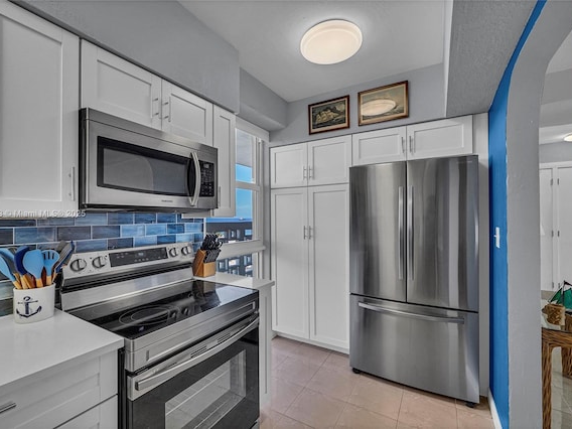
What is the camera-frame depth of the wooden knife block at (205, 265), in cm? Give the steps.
Edge pixels: (204, 250), (204, 277)
True size across the line of sight ≈ 19.7 cm
Apparent size = 277 - 250 = 27 px
Focal length ≈ 290 px
Distance = focal length · true size / apparent size = 290 · 19.7 / 27 = 211.6 cm
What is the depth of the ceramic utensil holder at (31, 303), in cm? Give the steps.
Edge pixels: (12, 303), (55, 303)
True size across the line of sight ≈ 17.6 cm
Apparent size = 55 - 12 = 43 px
Distance = focal length · true size / apparent size = 290 · 17.6 / 43 = 118.7 cm
